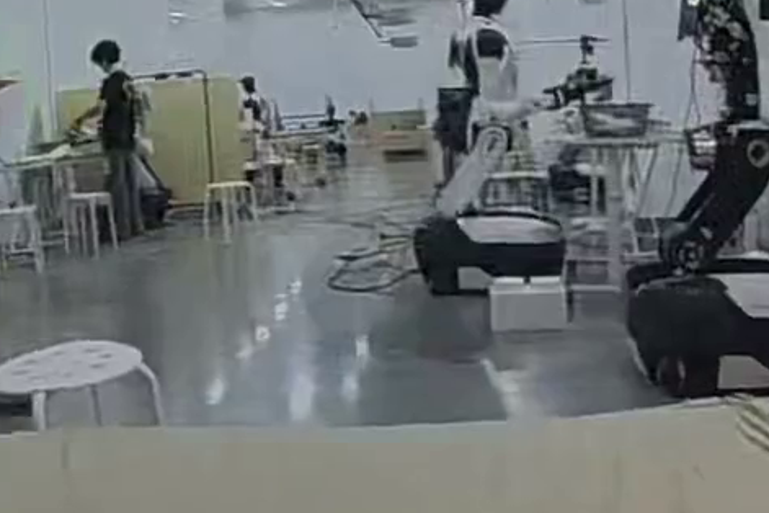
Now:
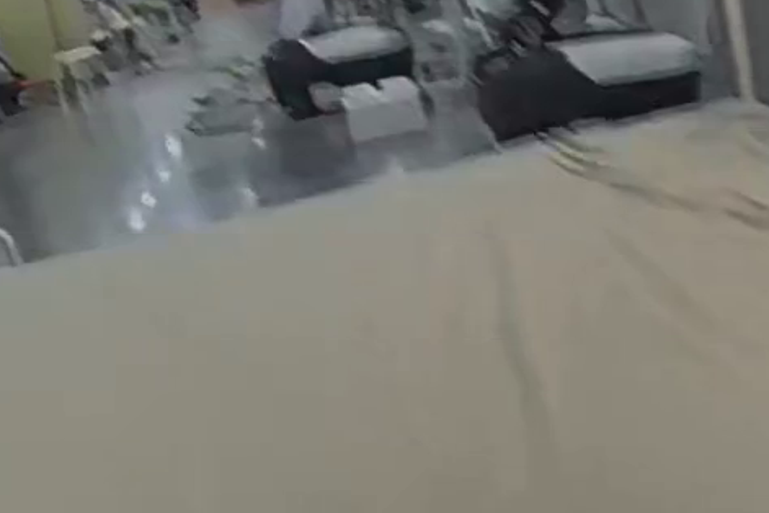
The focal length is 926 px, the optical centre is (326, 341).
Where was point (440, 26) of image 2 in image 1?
[590, 224]
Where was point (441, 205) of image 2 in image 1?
[626, 460]
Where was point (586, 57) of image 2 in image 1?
[745, 292]
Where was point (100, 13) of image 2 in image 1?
[254, 145]
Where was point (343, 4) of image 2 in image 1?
[502, 188]
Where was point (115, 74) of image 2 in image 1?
[259, 209]
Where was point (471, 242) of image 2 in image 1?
[657, 511]
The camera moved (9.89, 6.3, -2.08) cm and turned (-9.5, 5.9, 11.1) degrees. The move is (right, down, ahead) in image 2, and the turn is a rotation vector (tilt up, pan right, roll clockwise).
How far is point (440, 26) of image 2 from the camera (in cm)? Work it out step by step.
In image 1: (590, 224)
Lens distortion: too large to triangulate
Estimated depth ~ 454.5 cm
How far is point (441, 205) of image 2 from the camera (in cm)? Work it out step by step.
In image 1: (626, 460)
Lens distortion: too large to triangulate
Estimated depth ~ 104.2 cm
